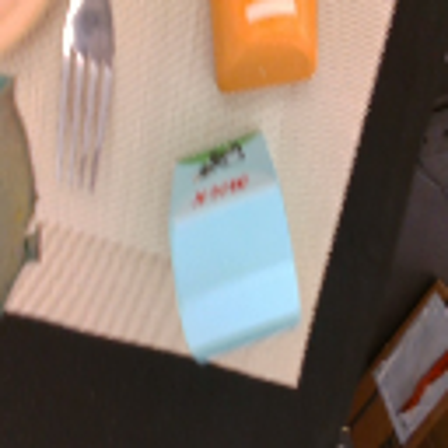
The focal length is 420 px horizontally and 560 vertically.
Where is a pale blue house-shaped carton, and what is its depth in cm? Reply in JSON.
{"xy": [232, 260], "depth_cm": 19.7}
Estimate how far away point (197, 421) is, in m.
0.287
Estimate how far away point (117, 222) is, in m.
0.254
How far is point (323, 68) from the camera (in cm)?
23.0
